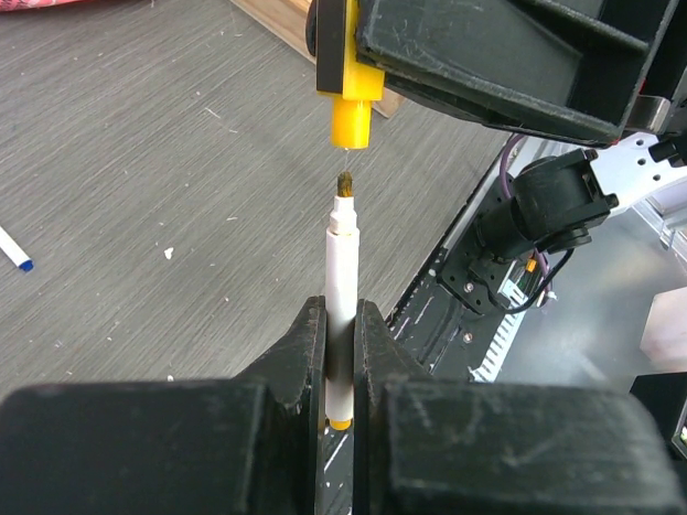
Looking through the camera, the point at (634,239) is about 25in away.
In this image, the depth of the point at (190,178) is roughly 16in.
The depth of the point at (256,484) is 1in.
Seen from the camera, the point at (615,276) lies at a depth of 24in.
